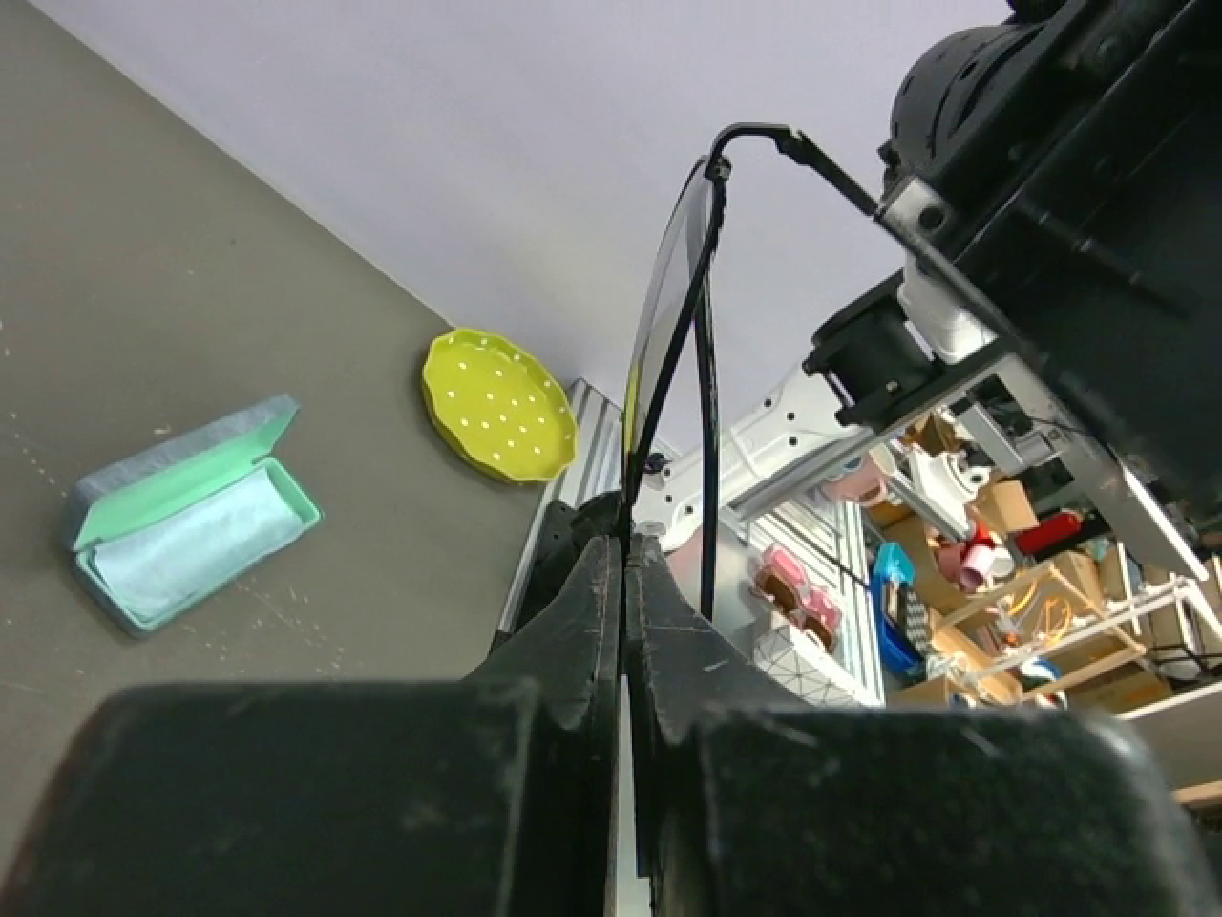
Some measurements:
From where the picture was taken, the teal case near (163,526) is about 50.9 centimeters away.
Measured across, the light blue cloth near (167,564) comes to 5.9 centimeters.
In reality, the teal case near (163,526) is 15.9 centimeters wide.
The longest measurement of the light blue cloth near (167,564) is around 13.8 centimeters.
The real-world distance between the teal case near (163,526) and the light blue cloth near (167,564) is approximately 2.7 centimeters.
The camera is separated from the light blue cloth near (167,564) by 50.4 centimeters.
